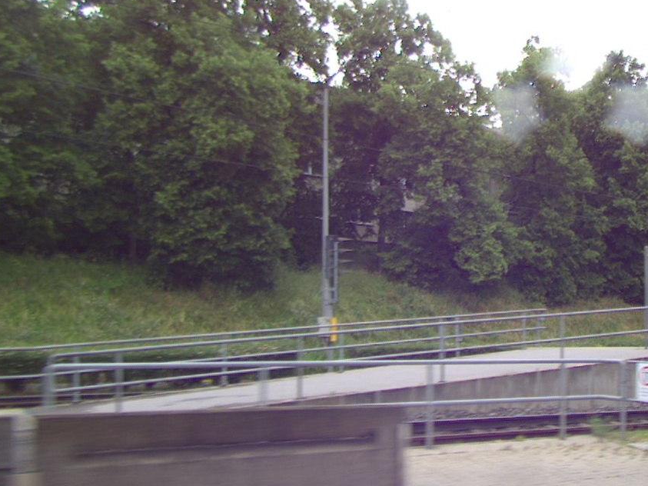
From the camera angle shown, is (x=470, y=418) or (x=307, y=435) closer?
(x=307, y=435)

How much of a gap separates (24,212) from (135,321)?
14.4 metres

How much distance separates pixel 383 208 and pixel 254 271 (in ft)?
31.5

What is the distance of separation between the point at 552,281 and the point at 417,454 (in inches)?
1396

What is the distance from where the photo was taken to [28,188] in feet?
93.6

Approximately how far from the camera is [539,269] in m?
40.7

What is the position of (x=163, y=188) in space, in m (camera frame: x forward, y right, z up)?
(30.40, -5.88, 1.90)

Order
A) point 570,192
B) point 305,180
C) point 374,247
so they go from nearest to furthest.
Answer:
point 570,192 < point 374,247 < point 305,180

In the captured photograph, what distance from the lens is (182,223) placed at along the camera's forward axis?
100 ft

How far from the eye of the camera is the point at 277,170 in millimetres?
31492

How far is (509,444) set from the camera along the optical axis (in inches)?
307

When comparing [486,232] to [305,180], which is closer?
[486,232]

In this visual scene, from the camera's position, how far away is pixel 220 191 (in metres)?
31.1

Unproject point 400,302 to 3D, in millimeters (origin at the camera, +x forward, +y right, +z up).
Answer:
(34306, 3503, -2585)

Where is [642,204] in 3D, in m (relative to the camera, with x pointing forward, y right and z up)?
(42.51, 18.62, 2.31)

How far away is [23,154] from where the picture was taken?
29309 millimetres

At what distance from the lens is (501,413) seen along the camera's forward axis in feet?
36.5

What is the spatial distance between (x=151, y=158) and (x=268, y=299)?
22.2ft

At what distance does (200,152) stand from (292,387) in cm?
1901

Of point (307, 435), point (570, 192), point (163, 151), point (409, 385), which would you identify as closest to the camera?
point (307, 435)

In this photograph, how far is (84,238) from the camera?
3914cm

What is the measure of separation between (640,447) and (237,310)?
77.7 ft

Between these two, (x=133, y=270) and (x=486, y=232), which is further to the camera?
(x=486, y=232)
